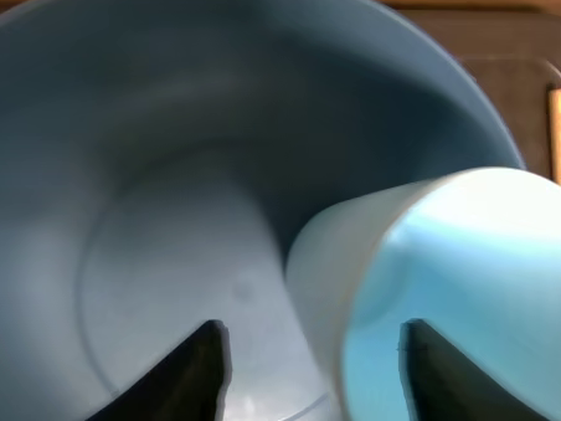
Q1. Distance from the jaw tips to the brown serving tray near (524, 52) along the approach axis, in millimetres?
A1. 132 mm

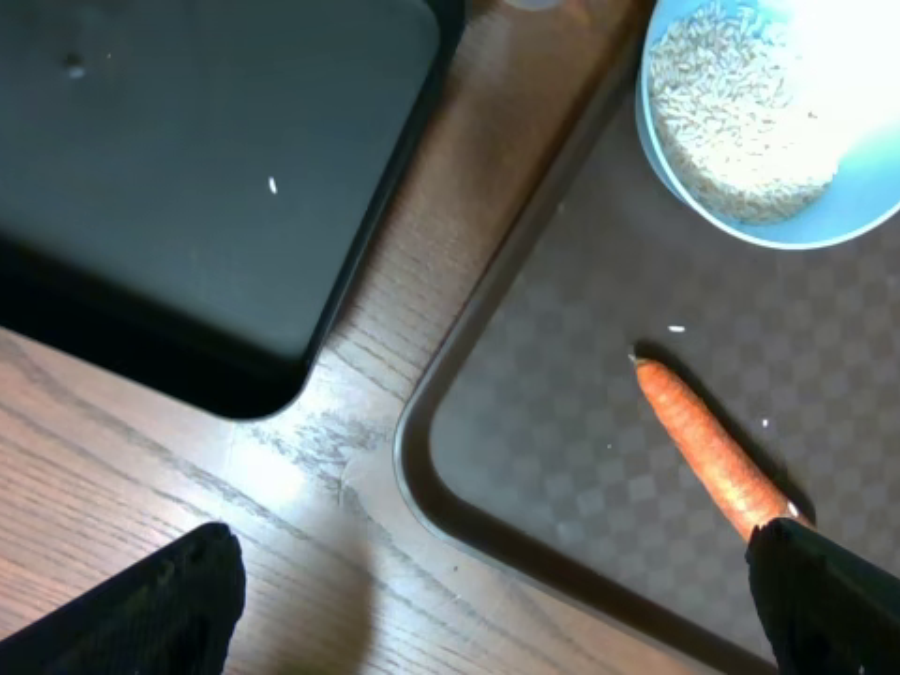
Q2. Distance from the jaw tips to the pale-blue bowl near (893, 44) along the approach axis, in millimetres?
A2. 189 mm

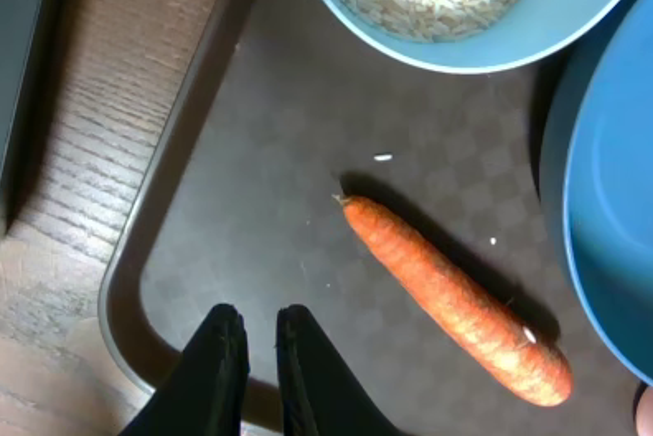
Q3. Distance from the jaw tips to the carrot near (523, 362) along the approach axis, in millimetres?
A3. 85 mm

